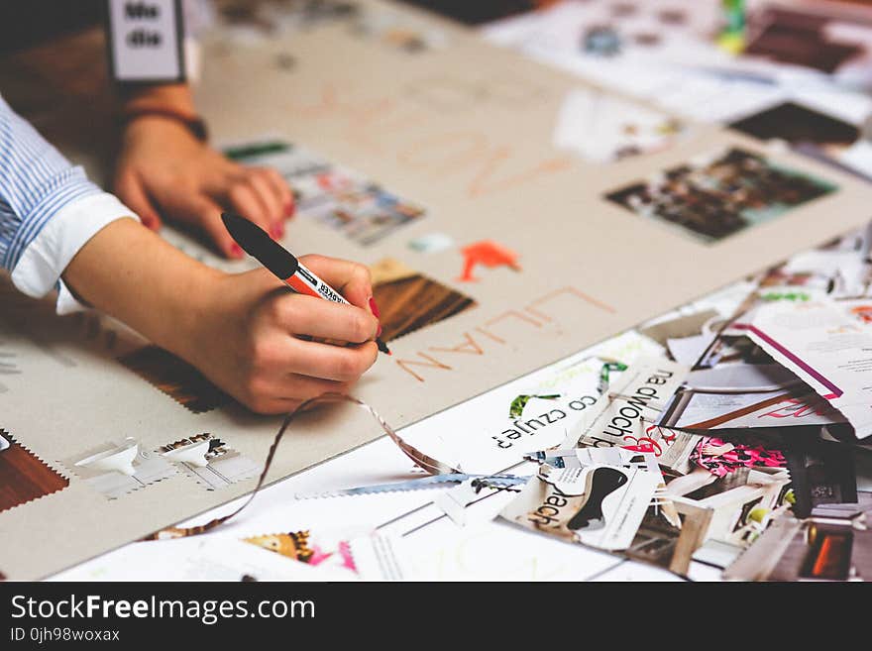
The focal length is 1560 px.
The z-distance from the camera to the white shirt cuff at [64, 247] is 959 mm.
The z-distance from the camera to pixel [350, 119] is 1301 mm.
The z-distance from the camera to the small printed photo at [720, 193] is 1168 mm.
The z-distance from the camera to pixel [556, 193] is 1177 mm.
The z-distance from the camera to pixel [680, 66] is 1407 mm.
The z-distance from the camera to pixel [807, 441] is 891 mm.
